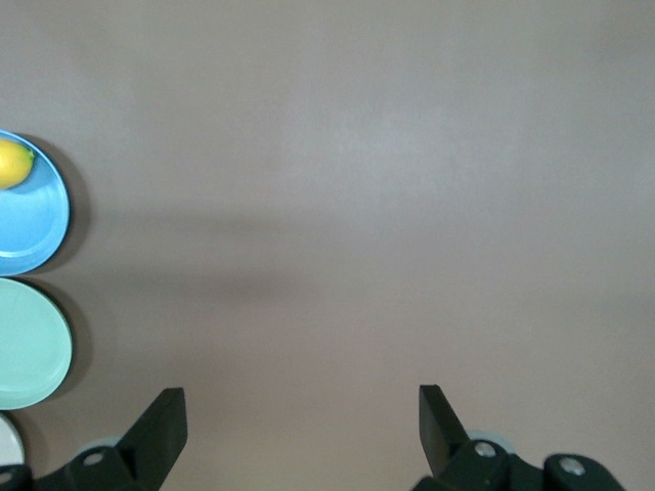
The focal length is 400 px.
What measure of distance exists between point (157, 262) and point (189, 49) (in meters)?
0.298

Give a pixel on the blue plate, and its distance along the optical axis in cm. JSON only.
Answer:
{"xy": [40, 223], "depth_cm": 55.3}

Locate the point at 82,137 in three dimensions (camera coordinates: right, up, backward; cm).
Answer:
(-34.3, 15.2, -54.3)

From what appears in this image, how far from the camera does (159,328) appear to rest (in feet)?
1.932

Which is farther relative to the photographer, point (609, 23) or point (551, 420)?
point (551, 420)

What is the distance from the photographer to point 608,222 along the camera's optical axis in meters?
0.577

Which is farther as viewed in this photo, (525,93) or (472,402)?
(472,402)

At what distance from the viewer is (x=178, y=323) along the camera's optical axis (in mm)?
588

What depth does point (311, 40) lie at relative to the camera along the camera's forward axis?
1.736 feet

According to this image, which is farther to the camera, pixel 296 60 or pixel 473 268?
pixel 473 268

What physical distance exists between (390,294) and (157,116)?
0.414 metres

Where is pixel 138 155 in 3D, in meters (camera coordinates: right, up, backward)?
(-0.267, 0.127, -0.549)

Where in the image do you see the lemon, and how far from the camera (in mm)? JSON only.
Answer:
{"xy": [11, 165], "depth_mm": 498}

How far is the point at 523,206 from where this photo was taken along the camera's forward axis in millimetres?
571

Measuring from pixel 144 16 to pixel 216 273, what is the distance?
35.8 cm

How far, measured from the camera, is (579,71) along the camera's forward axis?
54.3 centimetres

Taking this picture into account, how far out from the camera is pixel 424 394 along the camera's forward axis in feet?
0.467

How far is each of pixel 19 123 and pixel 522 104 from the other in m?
0.694

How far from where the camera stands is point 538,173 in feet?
1.850
